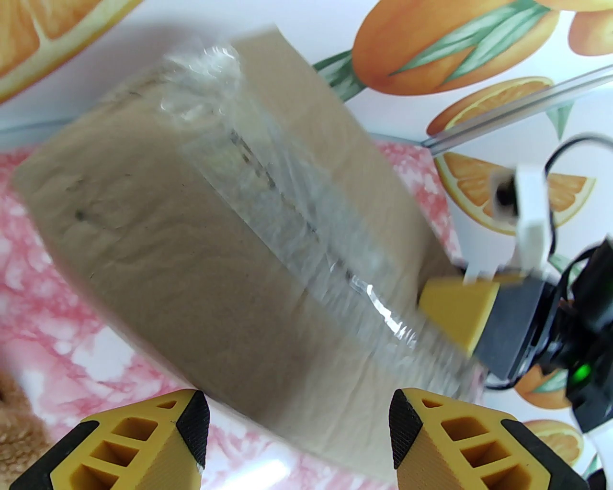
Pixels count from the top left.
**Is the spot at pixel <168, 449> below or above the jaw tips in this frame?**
Below.

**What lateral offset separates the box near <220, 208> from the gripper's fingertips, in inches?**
Left 0.6 inches.

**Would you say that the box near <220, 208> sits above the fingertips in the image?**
Yes.

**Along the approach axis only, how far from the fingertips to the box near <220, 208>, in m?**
0.023 metres.

